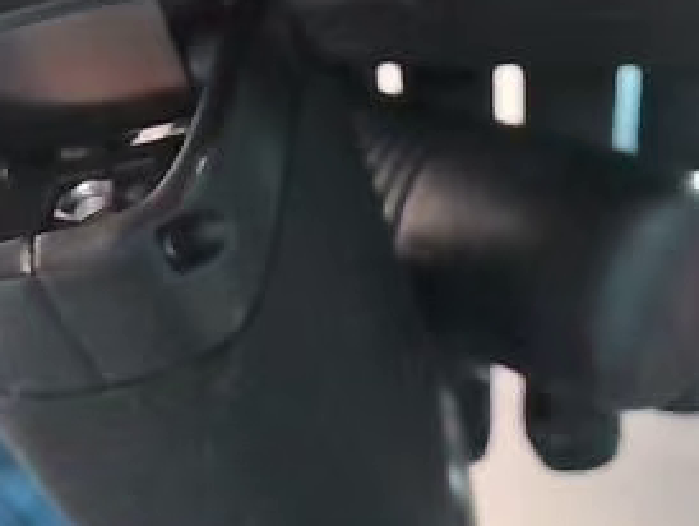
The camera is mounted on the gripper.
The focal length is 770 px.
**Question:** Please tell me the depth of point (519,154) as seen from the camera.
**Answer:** ~9.6 cm

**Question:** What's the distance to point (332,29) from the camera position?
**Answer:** ~7.1 cm

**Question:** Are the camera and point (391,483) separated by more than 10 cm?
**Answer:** no

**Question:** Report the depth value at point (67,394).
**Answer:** ~6.7 cm

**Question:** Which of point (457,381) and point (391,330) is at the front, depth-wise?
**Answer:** point (391,330)

